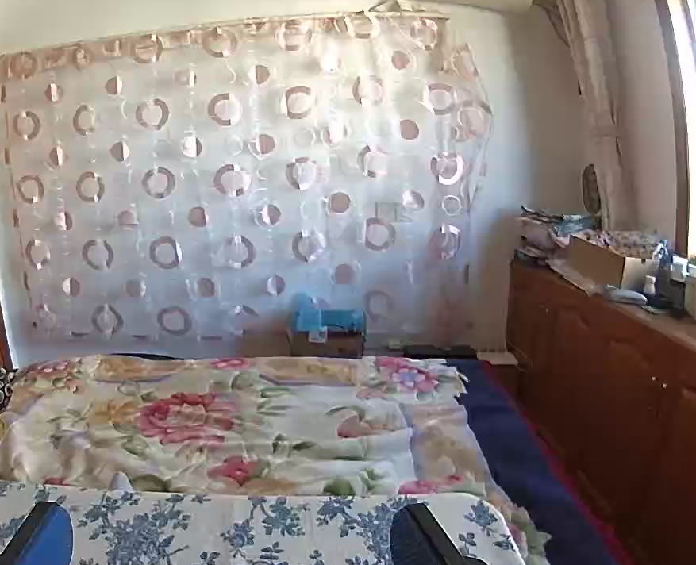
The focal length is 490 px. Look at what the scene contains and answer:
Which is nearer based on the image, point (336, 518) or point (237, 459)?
point (336, 518)

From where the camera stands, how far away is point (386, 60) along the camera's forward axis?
1968 mm

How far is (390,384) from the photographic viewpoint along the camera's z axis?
1353 mm

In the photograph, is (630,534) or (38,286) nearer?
(630,534)

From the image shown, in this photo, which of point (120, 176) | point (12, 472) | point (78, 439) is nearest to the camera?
point (12, 472)

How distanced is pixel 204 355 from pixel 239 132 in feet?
3.19

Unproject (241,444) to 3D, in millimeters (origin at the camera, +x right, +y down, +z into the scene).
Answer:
(-224, 348, 1003)

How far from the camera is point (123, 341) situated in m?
2.02

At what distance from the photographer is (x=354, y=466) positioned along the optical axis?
36.66 inches

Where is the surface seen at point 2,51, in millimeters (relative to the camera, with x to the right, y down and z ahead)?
(-1449, -1173, 1688)

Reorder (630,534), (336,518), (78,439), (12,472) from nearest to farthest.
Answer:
(336,518), (12,472), (78,439), (630,534)

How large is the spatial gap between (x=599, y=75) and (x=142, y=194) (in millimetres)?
1994

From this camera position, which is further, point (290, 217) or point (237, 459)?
point (290, 217)

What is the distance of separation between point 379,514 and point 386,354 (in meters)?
1.66

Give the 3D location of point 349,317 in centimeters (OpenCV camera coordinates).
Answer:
(0.6, 14.3, 207.5)

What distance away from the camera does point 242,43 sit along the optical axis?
1.88 m

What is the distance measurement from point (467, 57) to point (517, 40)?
303 mm

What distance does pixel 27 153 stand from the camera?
70.83 inches

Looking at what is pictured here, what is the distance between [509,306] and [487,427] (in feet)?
3.89

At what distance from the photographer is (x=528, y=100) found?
207.9cm

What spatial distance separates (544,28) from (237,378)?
2.11 meters

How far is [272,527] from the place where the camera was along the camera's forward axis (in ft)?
1.25

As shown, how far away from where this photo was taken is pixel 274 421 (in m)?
1.12
